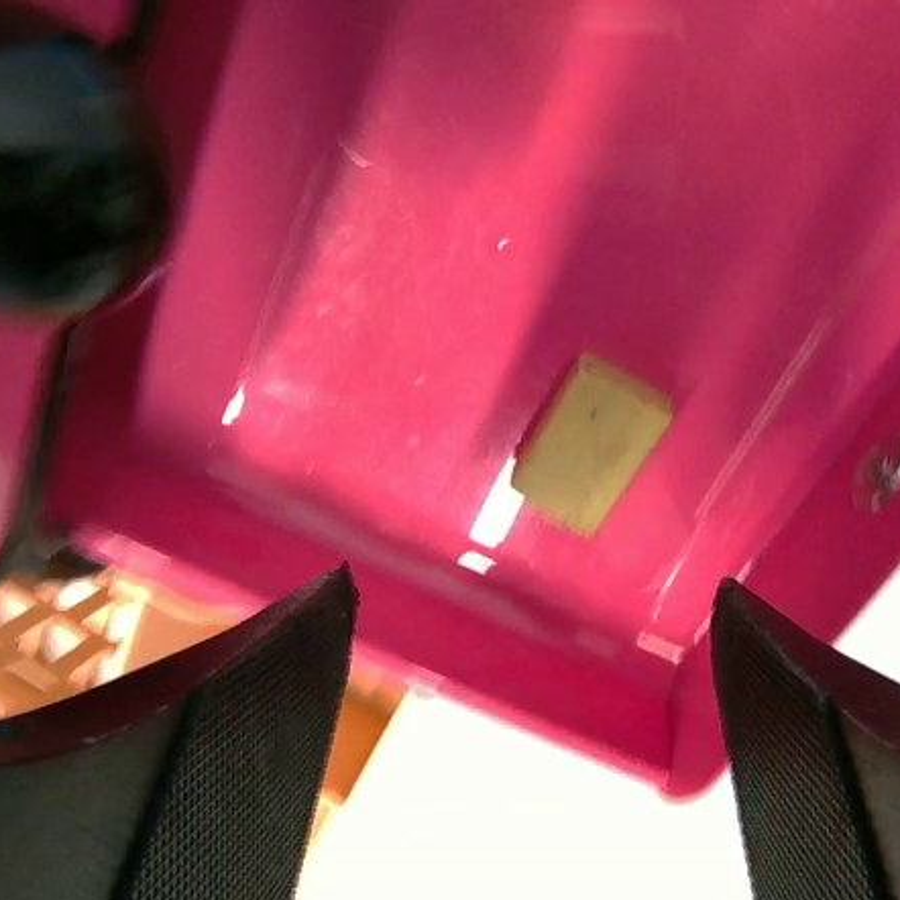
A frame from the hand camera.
With respect to the gripper tips, the lateral displacement of the glossy black knob near 27,131 is 1.8 inches left.
